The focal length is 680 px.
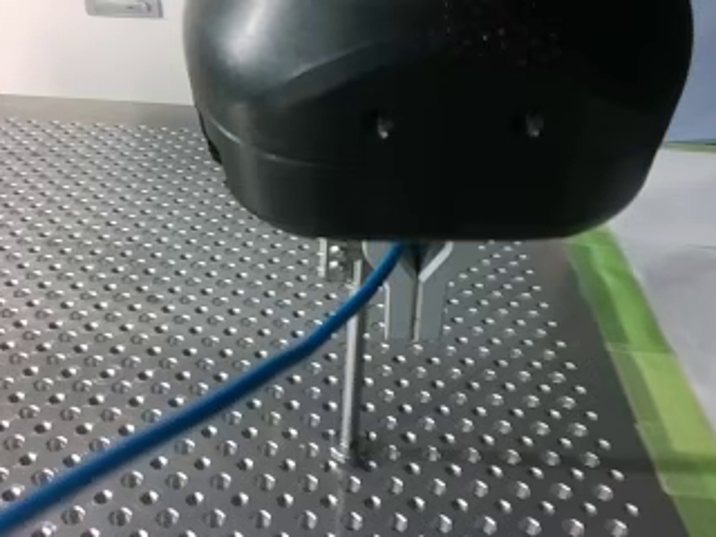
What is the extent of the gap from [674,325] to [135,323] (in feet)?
1.125

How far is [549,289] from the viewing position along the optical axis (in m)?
0.465

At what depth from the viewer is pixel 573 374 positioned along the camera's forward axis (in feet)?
1.285

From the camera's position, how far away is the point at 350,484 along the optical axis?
0.319 meters

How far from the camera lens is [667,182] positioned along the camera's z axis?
2.112 ft

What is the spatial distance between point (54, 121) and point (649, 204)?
550 mm

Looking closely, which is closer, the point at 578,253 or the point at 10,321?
the point at 10,321

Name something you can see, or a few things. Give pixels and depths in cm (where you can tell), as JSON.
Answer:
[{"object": "thin post", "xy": [350, 370], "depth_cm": 30.0}, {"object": "cable", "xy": [218, 403]}]

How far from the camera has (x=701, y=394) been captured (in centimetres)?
38.7

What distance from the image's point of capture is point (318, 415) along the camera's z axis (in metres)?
0.351

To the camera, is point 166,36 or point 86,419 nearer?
point 86,419

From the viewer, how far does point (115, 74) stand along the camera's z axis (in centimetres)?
91.6

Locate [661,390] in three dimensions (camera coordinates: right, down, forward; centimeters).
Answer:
(17.3, 7.0, 38.6)

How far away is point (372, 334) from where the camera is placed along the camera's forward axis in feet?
1.345

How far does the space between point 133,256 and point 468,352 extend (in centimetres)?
23.6

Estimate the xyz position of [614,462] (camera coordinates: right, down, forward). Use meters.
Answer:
(0.128, 0.097, 0.337)

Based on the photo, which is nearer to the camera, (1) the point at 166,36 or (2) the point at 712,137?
(2) the point at 712,137

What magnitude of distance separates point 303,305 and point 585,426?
18.2 cm
